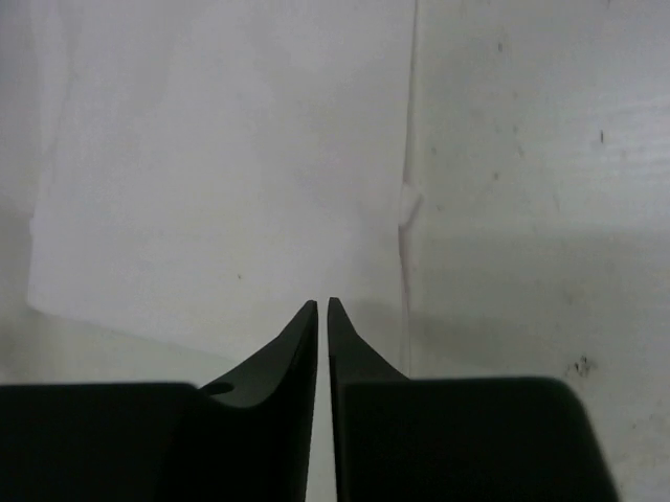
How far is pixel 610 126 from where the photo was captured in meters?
0.14

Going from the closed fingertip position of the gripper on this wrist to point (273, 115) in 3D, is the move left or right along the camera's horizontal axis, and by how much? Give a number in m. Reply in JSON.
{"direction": "left", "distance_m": 0.027}

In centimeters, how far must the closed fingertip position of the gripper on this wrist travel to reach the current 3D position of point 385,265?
4.6

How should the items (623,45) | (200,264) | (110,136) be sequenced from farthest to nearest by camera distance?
(110,136)
(200,264)
(623,45)

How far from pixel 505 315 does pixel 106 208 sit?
11.21 inches

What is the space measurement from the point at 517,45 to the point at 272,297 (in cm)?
15.9

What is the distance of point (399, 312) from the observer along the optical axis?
182 millimetres

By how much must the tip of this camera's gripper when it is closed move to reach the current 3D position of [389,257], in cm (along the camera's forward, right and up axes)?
(3.3, 2.8, 1.8)

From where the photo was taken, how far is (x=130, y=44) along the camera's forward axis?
27.3cm

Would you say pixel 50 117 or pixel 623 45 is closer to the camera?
pixel 623 45

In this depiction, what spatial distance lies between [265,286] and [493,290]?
118mm

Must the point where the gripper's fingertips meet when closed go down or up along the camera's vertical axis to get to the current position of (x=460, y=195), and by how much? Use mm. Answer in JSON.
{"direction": "up", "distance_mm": 43}

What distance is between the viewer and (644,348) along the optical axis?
0.13m

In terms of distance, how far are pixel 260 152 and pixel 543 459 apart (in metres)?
0.21

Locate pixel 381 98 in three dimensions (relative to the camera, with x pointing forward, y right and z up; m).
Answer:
(0.178, 0.019, 0.068)

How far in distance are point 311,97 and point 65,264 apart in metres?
0.28

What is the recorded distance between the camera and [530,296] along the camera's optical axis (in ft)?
0.50

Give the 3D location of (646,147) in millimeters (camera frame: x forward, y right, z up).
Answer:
(130, 99, 34)

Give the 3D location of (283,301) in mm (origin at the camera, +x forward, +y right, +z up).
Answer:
(217, -28, -25)

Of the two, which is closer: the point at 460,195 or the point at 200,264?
the point at 460,195

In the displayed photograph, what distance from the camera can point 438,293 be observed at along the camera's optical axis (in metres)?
0.17

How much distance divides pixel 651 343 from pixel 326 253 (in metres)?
0.13

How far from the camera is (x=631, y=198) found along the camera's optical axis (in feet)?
0.44

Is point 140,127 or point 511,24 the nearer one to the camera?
point 511,24

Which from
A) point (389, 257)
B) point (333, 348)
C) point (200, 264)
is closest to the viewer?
point (333, 348)

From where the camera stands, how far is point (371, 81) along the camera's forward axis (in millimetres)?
180

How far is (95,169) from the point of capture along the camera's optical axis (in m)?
0.31
